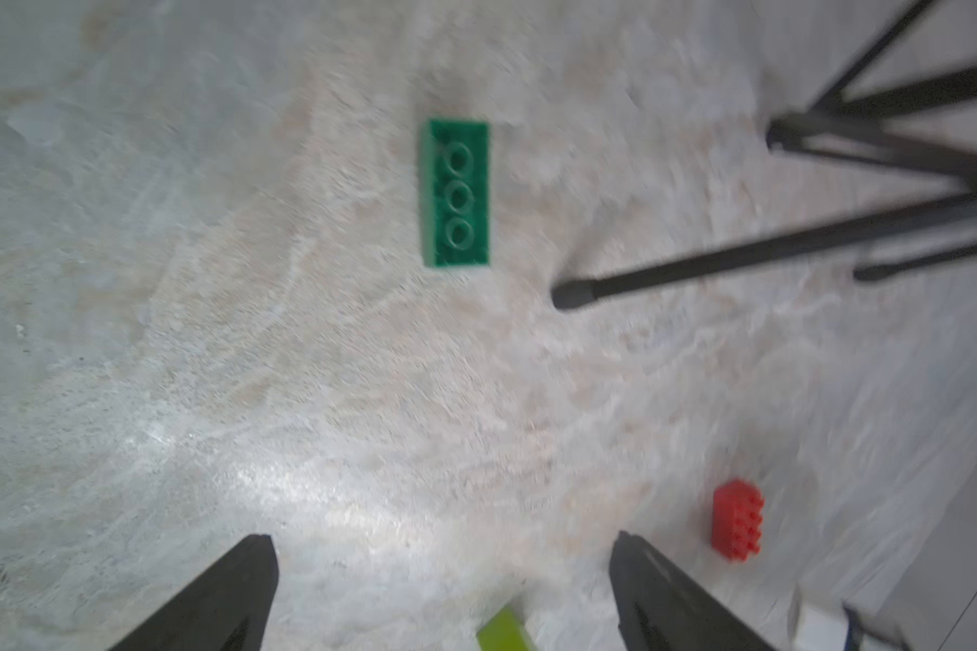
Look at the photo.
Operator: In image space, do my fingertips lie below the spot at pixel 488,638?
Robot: no
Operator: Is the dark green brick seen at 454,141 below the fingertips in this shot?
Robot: no
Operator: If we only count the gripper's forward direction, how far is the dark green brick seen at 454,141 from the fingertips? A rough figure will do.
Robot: about 5 in
